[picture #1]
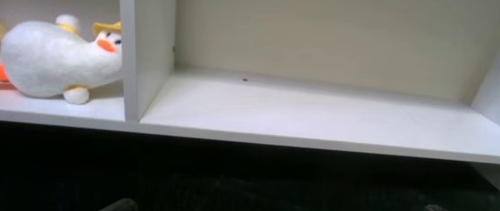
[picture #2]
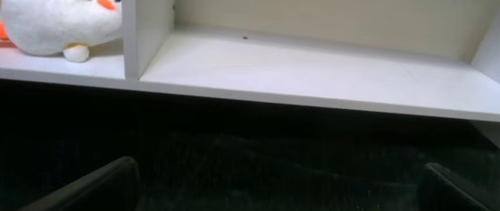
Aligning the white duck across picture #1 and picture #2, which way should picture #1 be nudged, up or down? Up.
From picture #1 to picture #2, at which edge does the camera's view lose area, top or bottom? Top.
